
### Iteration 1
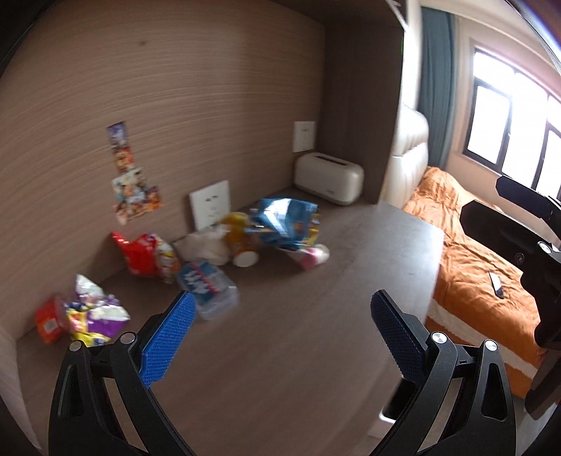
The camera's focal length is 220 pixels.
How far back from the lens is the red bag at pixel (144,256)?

From the viewpoint of this photo, the red bag at pixel (144,256) is 27.1 cm away.

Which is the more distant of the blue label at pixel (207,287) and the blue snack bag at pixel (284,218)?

When the blue label at pixel (207,287) and the blue snack bag at pixel (284,218) are compared by camera distance, the farther is the blue snack bag.

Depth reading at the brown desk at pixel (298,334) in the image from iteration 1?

From the lens, the brown desk at pixel (298,334) in the image from iteration 1 is about 25.2 cm away.


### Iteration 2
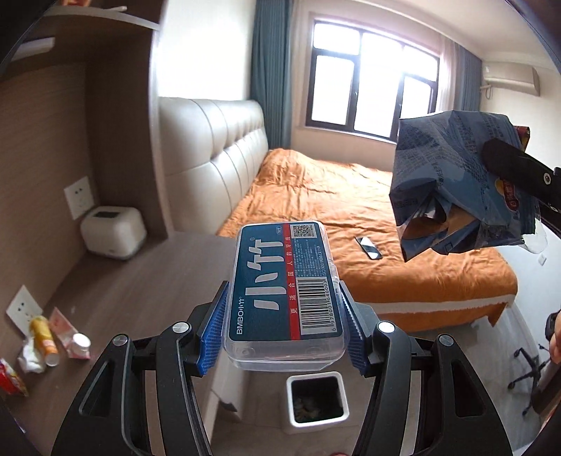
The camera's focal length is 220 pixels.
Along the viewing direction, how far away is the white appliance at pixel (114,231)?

Along the camera's viewing axis, the white appliance at pixel (114,231) is 35.5 cm out.

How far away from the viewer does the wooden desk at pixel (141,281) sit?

The depth of the wooden desk at pixel (141,281) is 35.9 cm.

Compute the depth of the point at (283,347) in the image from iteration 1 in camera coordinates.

Looking through the camera, the point at (283,347) in the image from iteration 1 is about 23.6 cm away.

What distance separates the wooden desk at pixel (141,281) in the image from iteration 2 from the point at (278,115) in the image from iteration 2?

The 3D distance between the wooden desk at pixel (141,281) in the image from iteration 2 and the point at (278,115) in the image from iteration 2 comes to 213.7 cm.

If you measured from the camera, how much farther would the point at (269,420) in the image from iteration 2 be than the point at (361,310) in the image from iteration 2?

Relative to the point at (361,310) in the image from iteration 2, the point at (269,420) in the image from iteration 2 is further back by 62.0 cm.

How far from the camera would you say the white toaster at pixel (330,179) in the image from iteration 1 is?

The distance from the camera to the white toaster at pixel (330,179) in the image from iteration 1 is 50.1 cm.

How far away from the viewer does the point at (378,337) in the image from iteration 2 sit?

The point at (378,337) in the image from iteration 2 is at a depth of 6.8 cm.

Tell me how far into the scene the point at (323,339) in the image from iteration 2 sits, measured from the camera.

The depth of the point at (323,339) in the image from iteration 2 is 8.3 cm.

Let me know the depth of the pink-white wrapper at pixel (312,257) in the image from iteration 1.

The estimated depth of the pink-white wrapper at pixel (312,257) in the image from iteration 1 from the camera is 32.8 cm.

